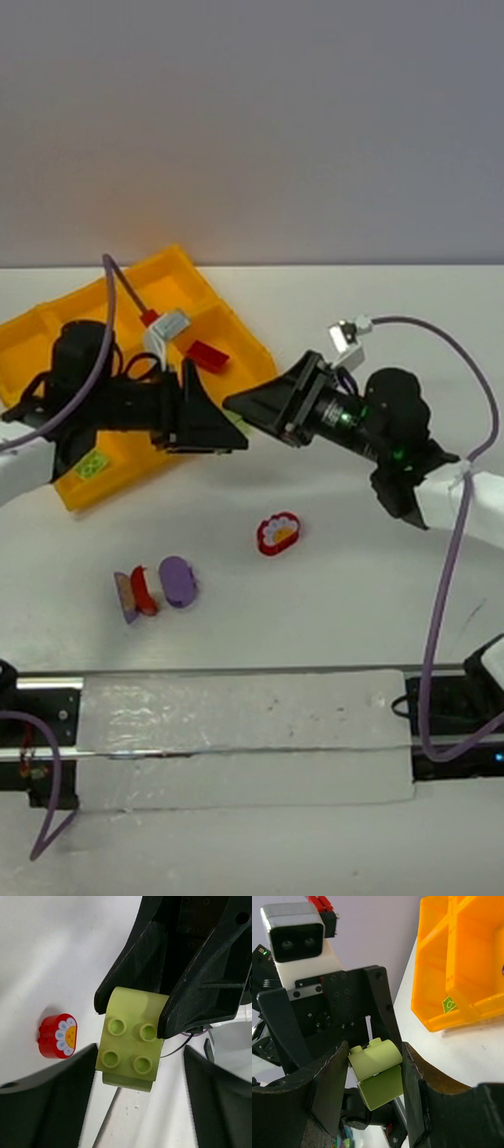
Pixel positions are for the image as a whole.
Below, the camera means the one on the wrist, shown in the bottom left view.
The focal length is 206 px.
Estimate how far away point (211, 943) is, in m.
0.11
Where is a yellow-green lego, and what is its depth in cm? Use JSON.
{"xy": [130, 1037], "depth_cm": 10.4}
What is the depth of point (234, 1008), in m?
0.14
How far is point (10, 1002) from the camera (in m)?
0.26
